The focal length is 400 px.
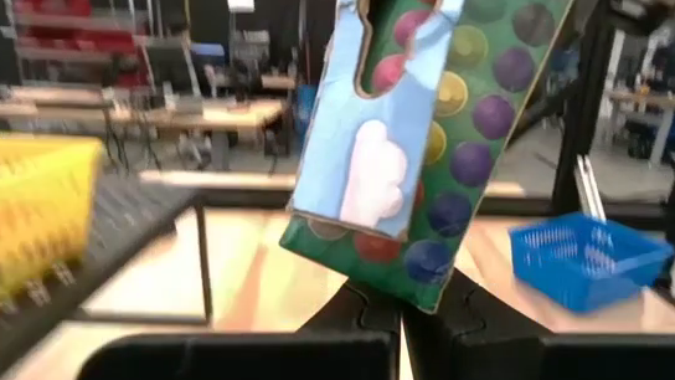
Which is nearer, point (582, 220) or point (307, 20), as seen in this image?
point (582, 220)

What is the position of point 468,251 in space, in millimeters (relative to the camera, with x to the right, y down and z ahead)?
(179, 84, 539)

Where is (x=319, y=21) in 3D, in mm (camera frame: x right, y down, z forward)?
(-165, -1598, 3819)

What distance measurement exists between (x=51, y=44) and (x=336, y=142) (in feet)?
15.76

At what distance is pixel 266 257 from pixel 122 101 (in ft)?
6.28

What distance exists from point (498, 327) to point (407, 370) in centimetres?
30.3

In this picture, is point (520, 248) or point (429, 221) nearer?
point (429, 221)

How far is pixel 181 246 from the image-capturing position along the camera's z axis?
1.776 feet

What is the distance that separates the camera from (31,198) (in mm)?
183

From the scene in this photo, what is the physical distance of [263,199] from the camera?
2.206ft

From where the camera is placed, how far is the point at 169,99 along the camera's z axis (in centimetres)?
222.7

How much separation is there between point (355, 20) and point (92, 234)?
243 millimetres

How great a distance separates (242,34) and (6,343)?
412.4cm

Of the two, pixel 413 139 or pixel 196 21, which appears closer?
pixel 413 139

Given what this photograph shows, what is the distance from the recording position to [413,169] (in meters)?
0.06

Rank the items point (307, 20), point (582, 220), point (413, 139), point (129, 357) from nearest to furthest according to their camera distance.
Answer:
1. point (129, 357)
2. point (413, 139)
3. point (582, 220)
4. point (307, 20)

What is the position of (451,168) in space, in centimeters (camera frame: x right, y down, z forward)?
(1.8, -0.4, 6.4)

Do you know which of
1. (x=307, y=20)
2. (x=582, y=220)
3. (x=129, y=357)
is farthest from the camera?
(x=307, y=20)

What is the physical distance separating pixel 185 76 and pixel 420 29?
3698mm

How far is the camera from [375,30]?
0.217 ft

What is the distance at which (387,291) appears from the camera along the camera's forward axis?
7.2 centimetres

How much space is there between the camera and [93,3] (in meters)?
3.95

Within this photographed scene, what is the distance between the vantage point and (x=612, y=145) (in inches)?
177.36
